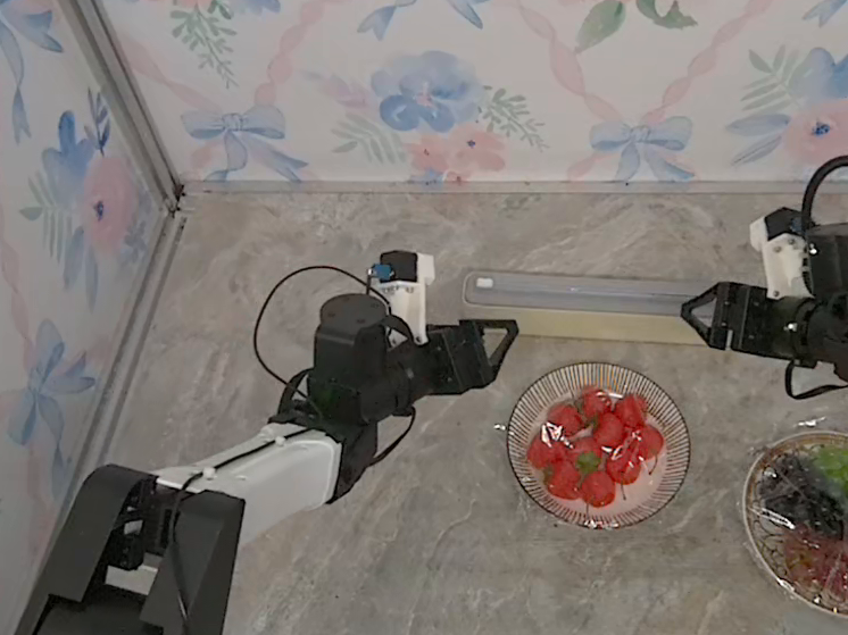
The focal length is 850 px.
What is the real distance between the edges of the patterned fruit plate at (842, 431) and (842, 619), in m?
0.202
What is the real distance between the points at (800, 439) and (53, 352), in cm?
86.3
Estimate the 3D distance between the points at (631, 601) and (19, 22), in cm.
90.0
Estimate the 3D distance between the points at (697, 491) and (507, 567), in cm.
22.7
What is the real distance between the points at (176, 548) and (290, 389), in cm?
26.8
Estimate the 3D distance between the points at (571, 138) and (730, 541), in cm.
58.9
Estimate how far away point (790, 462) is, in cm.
91.7
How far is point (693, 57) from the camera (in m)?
1.108
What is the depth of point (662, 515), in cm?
89.8
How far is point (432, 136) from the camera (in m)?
1.208
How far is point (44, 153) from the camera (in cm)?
97.3
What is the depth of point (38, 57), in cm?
94.4
